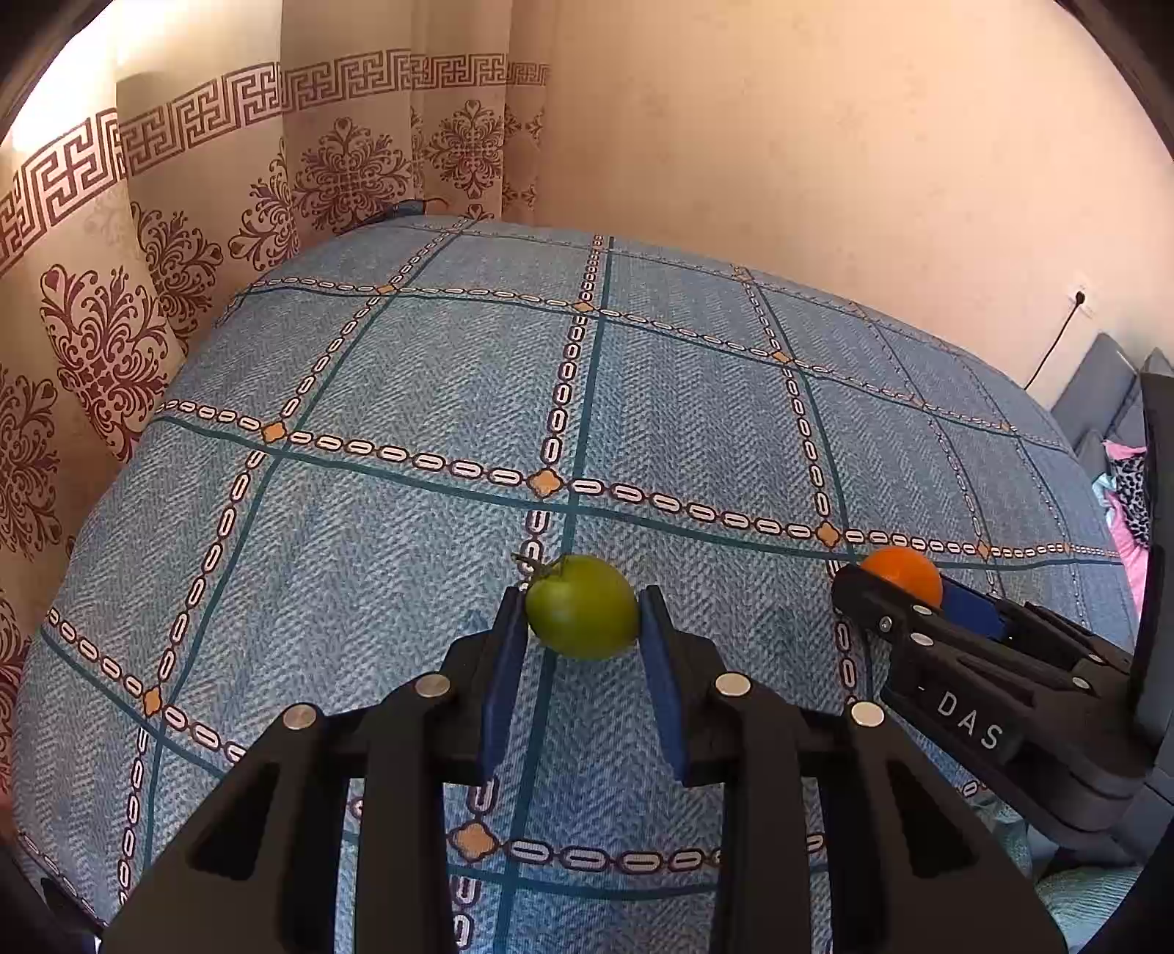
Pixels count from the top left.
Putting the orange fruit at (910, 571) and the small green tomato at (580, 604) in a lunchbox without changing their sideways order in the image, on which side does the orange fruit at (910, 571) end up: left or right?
right
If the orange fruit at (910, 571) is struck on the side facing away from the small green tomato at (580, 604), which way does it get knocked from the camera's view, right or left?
left
